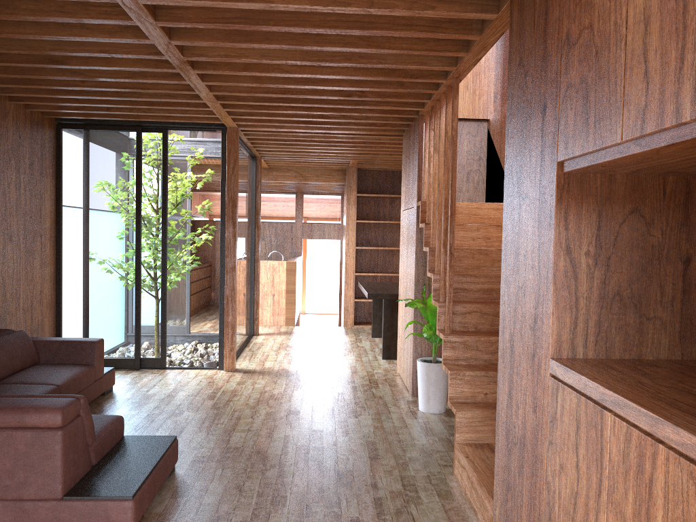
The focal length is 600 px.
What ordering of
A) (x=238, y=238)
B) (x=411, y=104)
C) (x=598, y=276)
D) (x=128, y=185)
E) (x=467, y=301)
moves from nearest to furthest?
(x=598, y=276), (x=467, y=301), (x=411, y=104), (x=128, y=185), (x=238, y=238)

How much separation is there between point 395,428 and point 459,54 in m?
2.43

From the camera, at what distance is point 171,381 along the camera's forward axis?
527 centimetres

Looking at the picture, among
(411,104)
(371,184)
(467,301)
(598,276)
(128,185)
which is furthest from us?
(371,184)

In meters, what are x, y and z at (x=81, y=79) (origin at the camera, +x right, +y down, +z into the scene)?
(-1.82, -1.22, 3.96)

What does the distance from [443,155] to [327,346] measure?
3545mm

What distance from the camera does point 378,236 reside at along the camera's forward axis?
9.05 meters

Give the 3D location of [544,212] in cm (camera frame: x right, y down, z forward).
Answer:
(64, -18, 206)

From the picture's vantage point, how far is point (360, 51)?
3242mm

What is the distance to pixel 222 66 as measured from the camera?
12.1ft

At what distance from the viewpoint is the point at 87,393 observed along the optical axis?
14.3 feet

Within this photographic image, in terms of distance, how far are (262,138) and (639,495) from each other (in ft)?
18.4

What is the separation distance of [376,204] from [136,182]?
4155mm

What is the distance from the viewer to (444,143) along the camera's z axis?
3.96 meters

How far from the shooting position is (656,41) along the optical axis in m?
1.38

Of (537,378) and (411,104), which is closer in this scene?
(537,378)

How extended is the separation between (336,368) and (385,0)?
13.0ft

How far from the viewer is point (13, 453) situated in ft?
8.16

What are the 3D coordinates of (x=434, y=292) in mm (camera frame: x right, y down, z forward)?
(522, 191, 4099)

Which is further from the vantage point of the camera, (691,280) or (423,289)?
(423,289)

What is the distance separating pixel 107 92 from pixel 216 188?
6.37 m

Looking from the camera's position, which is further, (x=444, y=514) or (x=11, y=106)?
(x=11, y=106)

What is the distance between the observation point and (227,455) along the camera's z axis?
3545mm
